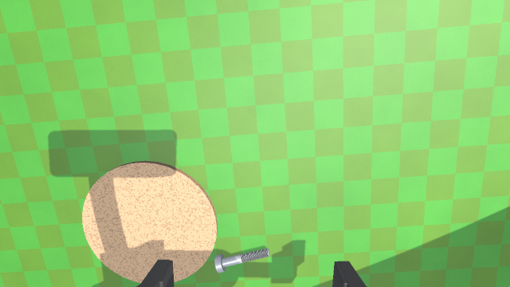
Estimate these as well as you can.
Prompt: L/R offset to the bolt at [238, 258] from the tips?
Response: Looks like 1.0 cm to the left.

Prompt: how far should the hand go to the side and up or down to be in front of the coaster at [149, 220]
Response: That's 7.1 cm to the left and 1.3 cm up.

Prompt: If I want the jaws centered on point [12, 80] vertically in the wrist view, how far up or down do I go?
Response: That's 10.6 cm up, gripper frame.

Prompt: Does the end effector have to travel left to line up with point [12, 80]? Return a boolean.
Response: True

